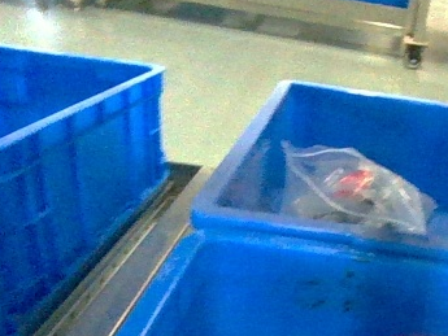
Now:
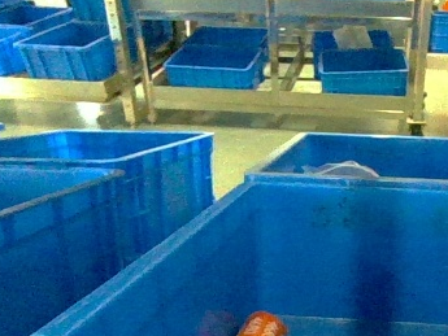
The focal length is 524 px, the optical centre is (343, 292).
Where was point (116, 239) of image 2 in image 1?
out of view
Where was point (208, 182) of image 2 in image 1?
[155, 138]
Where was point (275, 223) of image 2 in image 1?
[238, 296]
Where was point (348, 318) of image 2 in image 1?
out of view
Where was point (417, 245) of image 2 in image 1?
out of view
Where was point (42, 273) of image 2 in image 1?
out of view
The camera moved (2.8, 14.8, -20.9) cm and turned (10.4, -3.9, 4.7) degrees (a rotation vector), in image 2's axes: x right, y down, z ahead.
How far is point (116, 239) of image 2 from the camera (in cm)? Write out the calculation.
Same point in image 1: out of view, so can't triangulate
Depth by eye: about 60.0 cm
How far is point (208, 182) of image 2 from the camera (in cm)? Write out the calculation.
Same point in image 1: (155, 138)
Lens distortion: small
Without the rotation = (155, 138) rotated by (-10.4, 3.9, -4.7) degrees = (192, 253)
Shift in y = 253 - 182 = 71 px
Pixels from centre = 253 - 292 = -39 px
Depth = (focal length * move down - pixels from centre * move ahead) / shift = (524 * 14.8 - (-39) * (-20.9)) / 71 = (7755.2 - 815.1) / 71 = 6940.1 / 71 = 97.7 cm
